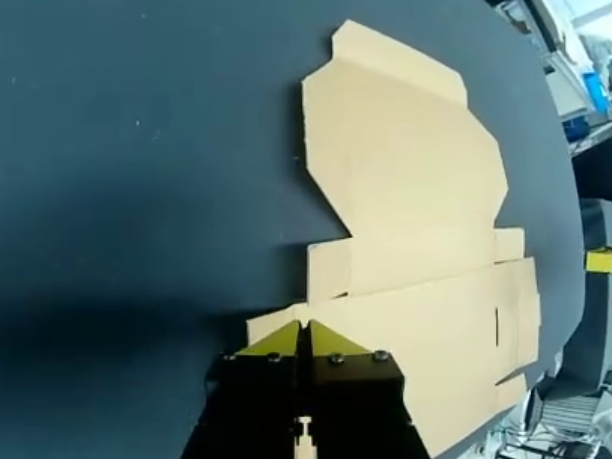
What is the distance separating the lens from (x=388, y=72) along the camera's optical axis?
252 mm

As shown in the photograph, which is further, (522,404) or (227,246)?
(522,404)

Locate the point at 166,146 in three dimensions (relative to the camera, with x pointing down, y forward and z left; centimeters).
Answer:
(-4.7, 16.4, 8.0)

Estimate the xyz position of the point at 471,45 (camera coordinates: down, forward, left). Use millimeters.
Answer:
(-259, 352, -239)

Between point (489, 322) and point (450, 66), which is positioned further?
point (450, 66)

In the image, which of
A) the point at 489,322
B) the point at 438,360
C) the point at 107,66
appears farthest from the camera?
the point at 489,322

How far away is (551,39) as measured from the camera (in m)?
0.809

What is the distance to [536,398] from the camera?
115.7 centimetres

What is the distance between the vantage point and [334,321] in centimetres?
19.9

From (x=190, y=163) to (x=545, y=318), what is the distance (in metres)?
0.500

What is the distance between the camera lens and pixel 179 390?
0.152m

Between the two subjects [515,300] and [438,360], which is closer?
[438,360]

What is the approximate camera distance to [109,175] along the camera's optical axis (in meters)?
0.148

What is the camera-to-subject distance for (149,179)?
0.520ft

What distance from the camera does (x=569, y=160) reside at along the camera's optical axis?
0.519 meters

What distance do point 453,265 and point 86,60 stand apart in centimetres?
32.6

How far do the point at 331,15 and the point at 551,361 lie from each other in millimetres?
591

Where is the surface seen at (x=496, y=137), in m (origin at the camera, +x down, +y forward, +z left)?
(-0.113, 0.335, -0.242)

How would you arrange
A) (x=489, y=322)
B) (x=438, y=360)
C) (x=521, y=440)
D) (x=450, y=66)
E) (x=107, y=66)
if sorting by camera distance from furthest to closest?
(x=521, y=440), (x=450, y=66), (x=489, y=322), (x=438, y=360), (x=107, y=66)

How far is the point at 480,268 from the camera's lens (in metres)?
0.282

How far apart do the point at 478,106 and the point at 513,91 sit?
0.536 feet

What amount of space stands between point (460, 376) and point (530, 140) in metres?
0.376

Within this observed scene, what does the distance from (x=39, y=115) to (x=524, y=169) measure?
0.523 meters
